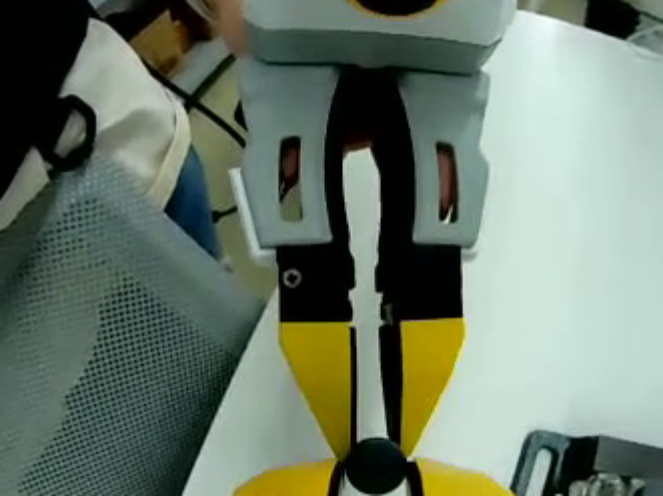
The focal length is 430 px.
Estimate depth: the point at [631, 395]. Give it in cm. About 21.0 centimetres.
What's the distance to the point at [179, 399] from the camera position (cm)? It's roughly 26.1 centimetres from the lens.
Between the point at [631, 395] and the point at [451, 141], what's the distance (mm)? About 216 millimetres, straight-line.
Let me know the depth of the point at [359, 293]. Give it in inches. It's roughly 10.8 inches from the lens.
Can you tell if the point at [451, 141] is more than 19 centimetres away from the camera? no
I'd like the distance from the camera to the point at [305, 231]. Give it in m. Approximately 0.121 metres.
